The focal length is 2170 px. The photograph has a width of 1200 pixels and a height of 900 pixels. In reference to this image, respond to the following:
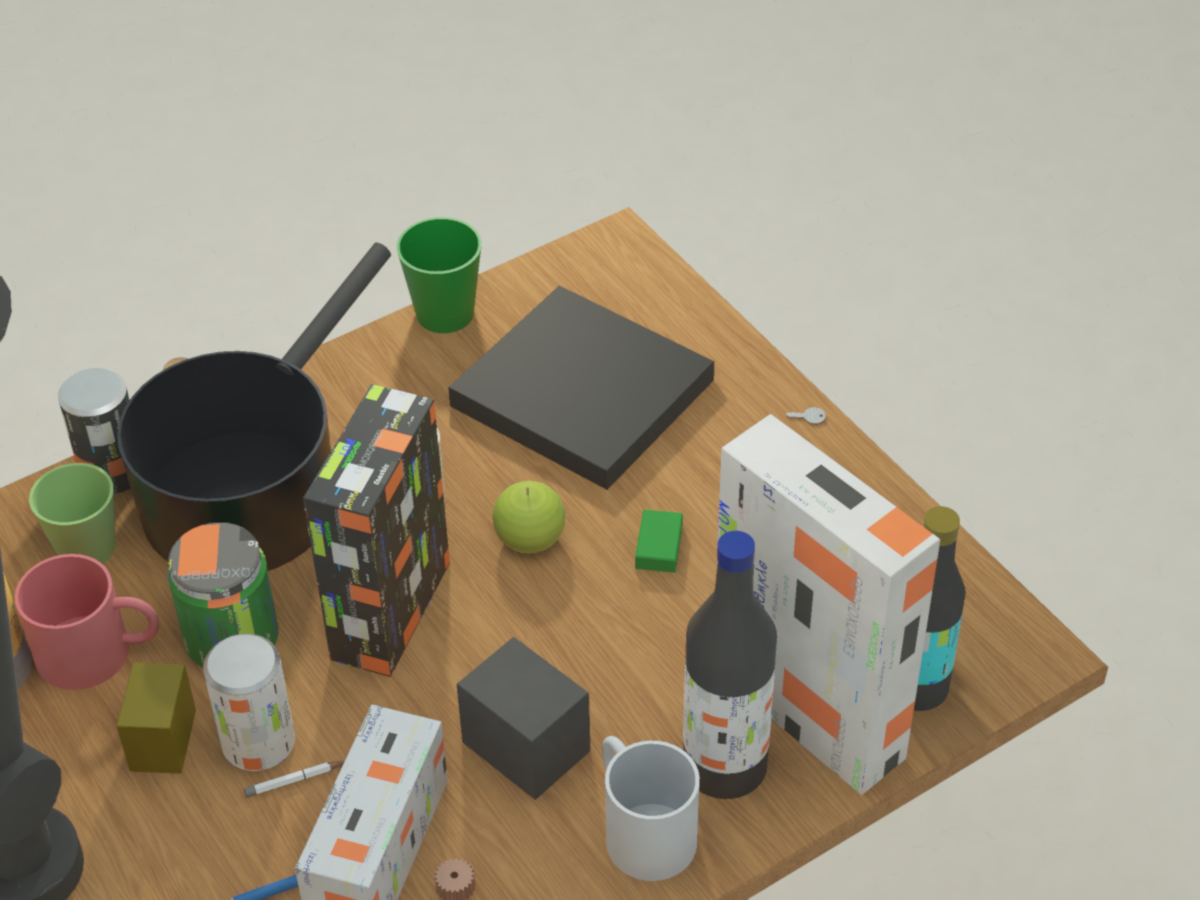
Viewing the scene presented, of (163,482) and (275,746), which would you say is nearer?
(275,746)

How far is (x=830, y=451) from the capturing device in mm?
2204

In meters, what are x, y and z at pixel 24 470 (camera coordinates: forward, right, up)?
(3.418, -0.906, -0.032)

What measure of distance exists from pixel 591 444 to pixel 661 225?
65.94 inches

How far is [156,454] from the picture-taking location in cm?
217.6

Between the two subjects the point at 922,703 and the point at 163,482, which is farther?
the point at 163,482

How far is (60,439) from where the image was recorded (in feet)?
11.363

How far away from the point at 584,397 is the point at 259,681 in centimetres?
51.8

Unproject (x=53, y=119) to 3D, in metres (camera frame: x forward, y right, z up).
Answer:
(4.024, -1.013, 0.612)

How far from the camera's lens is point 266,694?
1871 mm

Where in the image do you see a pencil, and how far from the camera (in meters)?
(291,778), 1.929 meters

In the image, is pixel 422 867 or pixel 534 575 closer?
pixel 422 867

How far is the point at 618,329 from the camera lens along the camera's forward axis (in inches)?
90.05

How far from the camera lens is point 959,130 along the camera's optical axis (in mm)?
3969

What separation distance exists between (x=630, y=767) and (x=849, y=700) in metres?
0.196

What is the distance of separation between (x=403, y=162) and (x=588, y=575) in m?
1.969

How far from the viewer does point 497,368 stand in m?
2.250

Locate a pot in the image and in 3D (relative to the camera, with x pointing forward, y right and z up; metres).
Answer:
(235, 437), at (2.222, -0.373, 0.013)

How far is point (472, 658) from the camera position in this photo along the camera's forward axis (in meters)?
2.029
